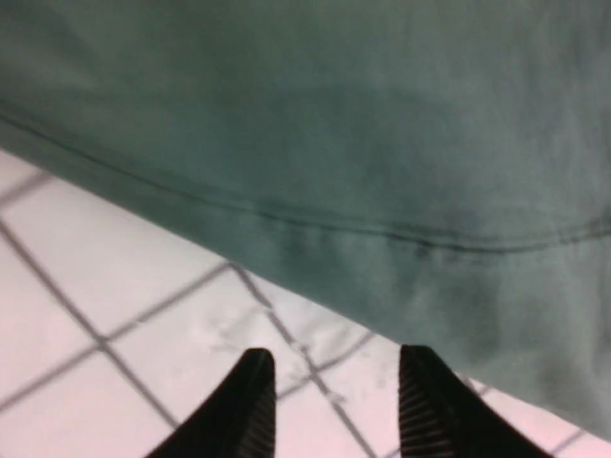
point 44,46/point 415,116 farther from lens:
point 415,116
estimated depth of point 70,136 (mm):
142
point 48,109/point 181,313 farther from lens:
point 181,313
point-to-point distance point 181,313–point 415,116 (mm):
88
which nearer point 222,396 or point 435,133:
point 222,396
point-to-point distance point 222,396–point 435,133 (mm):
106
